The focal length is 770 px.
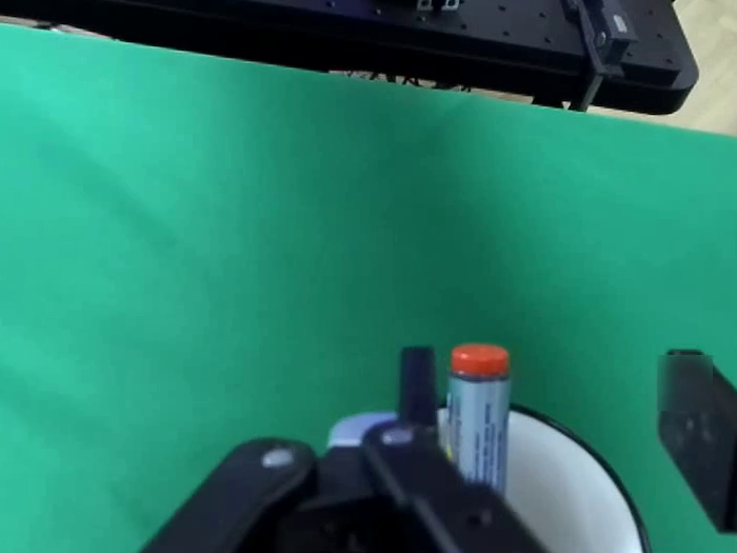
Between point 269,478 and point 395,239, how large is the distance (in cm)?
28.6

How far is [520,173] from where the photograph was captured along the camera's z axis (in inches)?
17.19

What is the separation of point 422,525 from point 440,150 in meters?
0.36

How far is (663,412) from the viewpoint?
0.537 feet

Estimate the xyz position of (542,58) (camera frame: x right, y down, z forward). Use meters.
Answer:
(0.116, -0.144, 0.512)

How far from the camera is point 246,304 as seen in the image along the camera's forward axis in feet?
1.16

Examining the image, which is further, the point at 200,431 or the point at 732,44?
the point at 732,44

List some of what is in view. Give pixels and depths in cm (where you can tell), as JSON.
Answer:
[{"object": "cup", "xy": [575, 495], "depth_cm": 22.5}, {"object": "marker", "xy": [480, 421]}]

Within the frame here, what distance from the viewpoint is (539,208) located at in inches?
16.61

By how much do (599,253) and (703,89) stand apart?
62.50 inches

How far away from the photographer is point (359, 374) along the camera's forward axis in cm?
33.9

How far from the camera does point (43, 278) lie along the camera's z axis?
0.35 m

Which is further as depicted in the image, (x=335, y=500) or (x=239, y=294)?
(x=239, y=294)

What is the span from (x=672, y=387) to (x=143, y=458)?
213 millimetres

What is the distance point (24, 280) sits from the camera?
34.6 cm

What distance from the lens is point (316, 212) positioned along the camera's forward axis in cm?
39.5

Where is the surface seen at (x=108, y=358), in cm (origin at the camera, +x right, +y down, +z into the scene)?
(-10.7, 3.4, 32.7)

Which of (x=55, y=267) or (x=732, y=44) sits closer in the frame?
(x=55, y=267)
